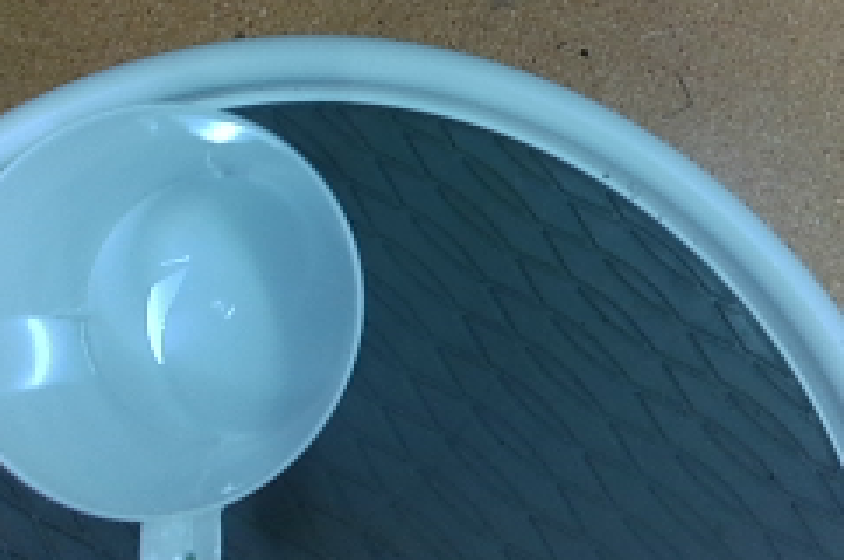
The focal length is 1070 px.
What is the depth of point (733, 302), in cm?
26.7
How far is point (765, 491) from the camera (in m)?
0.259
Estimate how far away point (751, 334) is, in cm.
26.6
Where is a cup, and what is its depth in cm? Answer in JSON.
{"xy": [155, 292], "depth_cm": 25.6}
